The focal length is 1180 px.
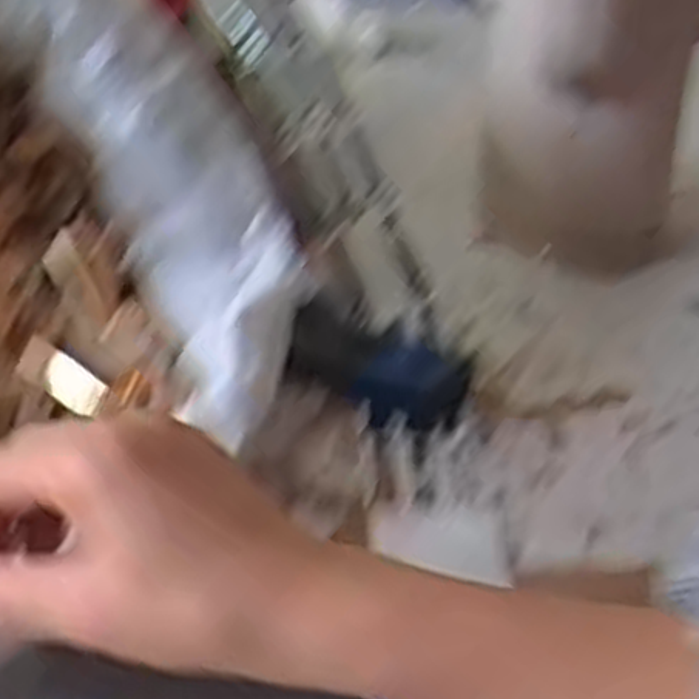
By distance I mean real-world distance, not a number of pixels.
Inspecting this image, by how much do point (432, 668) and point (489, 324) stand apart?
41.6 cm

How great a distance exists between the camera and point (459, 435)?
58.9 centimetres

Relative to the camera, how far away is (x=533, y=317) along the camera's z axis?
74.0 centimetres

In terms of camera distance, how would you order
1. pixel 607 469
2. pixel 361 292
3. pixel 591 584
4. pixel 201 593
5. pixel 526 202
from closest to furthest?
1. pixel 201 593
2. pixel 591 584
3. pixel 607 469
4. pixel 361 292
5. pixel 526 202

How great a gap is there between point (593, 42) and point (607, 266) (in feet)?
0.635

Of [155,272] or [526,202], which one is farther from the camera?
[526,202]

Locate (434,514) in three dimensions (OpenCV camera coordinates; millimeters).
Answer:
(39, 75, 541)

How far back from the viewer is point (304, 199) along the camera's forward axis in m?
0.717

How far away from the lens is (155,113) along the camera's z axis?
50.9 centimetres

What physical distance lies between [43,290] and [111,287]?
0.030 m

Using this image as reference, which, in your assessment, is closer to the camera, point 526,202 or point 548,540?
point 548,540

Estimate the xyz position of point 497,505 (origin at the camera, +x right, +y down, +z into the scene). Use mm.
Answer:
(69, 72, 545)

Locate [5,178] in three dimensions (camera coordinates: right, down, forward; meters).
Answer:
(-0.171, -0.086, 0.592)

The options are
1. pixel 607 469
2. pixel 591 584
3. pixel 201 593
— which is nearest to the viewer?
pixel 201 593

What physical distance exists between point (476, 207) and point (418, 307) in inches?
6.08

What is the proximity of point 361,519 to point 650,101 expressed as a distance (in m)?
0.414

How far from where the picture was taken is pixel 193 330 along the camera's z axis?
21.51 inches

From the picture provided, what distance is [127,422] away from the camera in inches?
13.06

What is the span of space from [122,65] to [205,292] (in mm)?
106

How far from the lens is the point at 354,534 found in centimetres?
53.1

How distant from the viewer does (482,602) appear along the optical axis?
0.334 metres

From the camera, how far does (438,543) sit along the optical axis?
0.525 metres

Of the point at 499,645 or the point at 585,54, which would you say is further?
the point at 585,54
